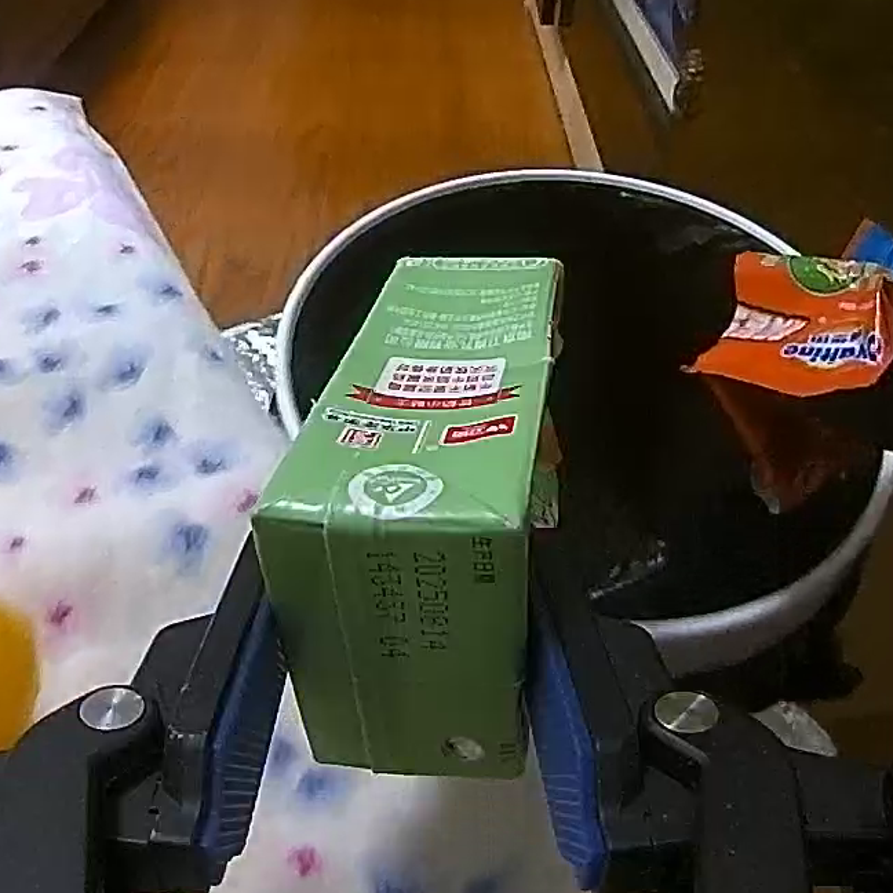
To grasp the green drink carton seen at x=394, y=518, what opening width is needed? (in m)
Best guess: 0.031 m.
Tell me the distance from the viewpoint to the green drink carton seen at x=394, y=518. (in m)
The camera is 0.091 m from the green drink carton seen at x=394, y=518.
